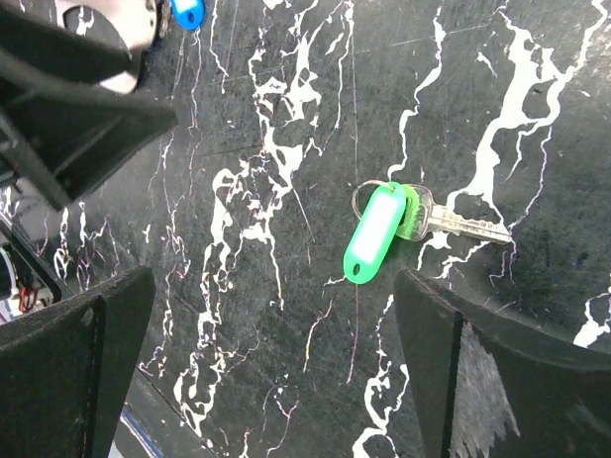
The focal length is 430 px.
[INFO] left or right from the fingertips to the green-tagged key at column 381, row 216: right
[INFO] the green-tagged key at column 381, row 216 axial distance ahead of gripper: 4 centimeters
